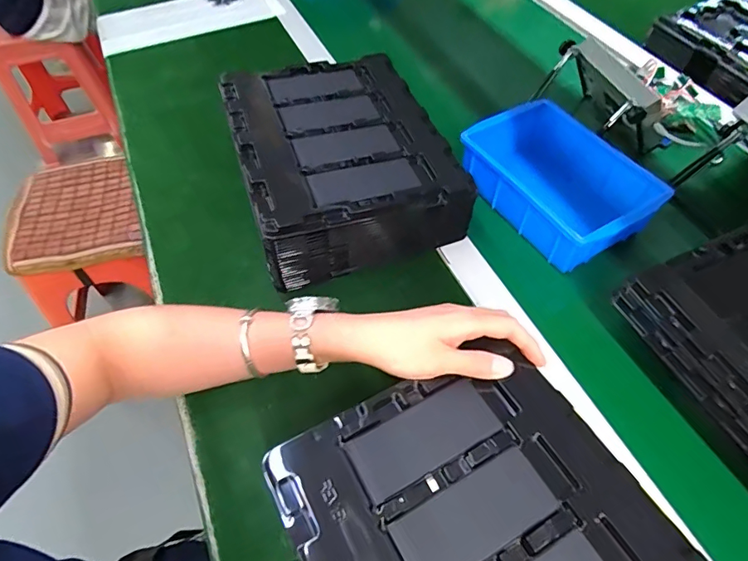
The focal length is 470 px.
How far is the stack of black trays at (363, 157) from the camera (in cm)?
55.3
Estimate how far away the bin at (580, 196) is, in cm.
54.1
